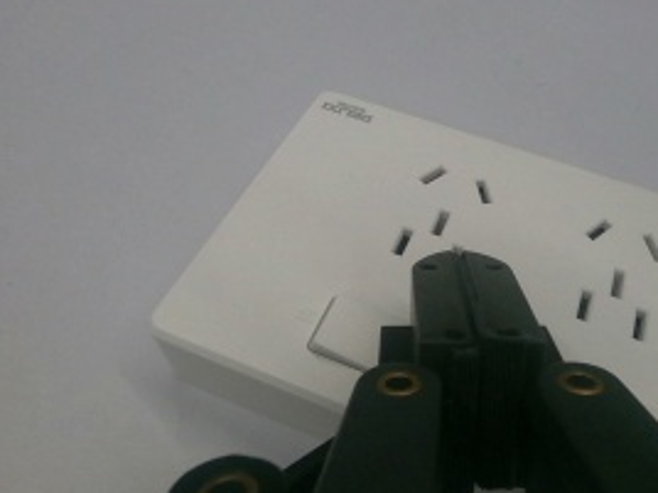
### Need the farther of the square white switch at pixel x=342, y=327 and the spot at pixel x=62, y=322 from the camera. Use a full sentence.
From the camera's viewpoint, the farther of the square white switch at pixel x=342, y=327 and the spot at pixel x=62, y=322 is the spot at pixel x=62, y=322.

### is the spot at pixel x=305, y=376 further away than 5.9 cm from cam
yes

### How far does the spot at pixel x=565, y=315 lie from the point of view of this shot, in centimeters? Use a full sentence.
The camera is separated from the spot at pixel x=565, y=315 by 11.3 cm.

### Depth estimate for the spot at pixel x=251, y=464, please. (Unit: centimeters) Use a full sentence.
The spot at pixel x=251, y=464 is at a depth of 6.2 cm.

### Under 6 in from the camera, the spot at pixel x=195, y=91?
no

